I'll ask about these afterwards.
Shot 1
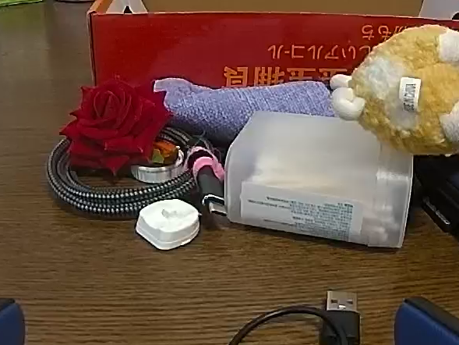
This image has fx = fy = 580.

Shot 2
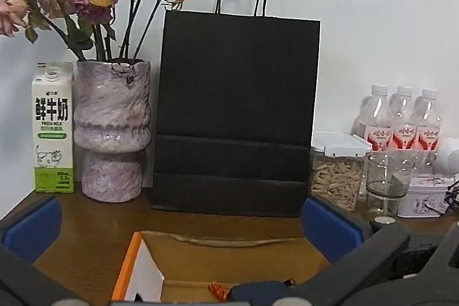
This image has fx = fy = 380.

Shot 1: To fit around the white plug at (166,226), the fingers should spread 0.031 meters.
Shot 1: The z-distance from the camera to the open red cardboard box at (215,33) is 0.376 meters.
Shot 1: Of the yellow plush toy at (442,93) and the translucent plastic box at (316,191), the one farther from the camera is the translucent plastic box.
